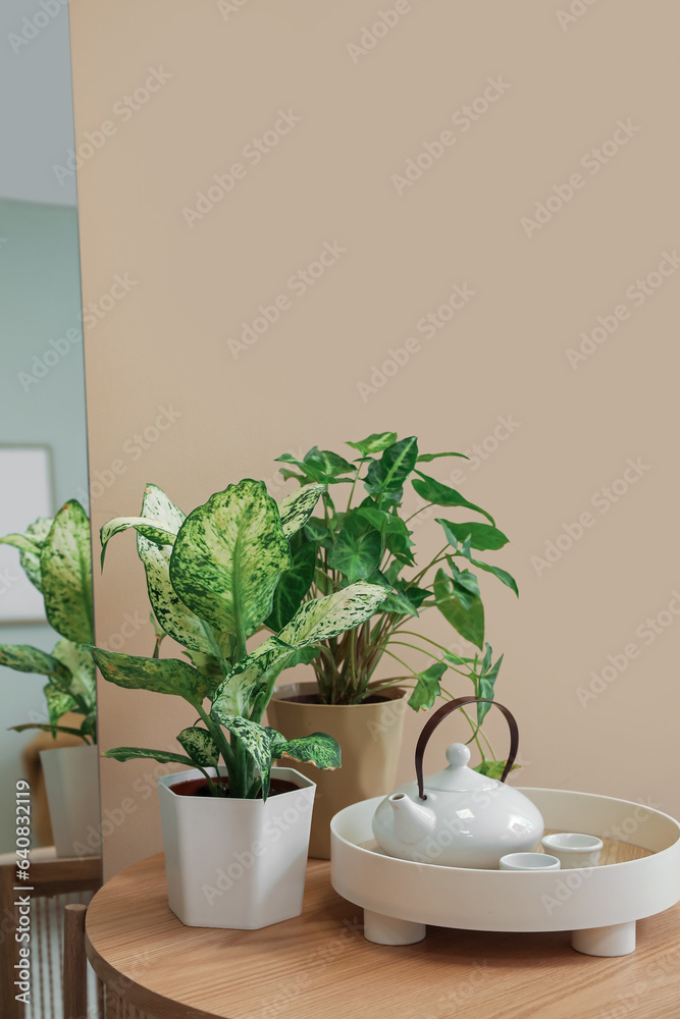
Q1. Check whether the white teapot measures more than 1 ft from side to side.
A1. no

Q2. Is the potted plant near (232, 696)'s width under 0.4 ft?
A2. no

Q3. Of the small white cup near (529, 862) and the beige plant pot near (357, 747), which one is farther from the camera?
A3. the beige plant pot

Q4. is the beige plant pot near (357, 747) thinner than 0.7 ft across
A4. yes

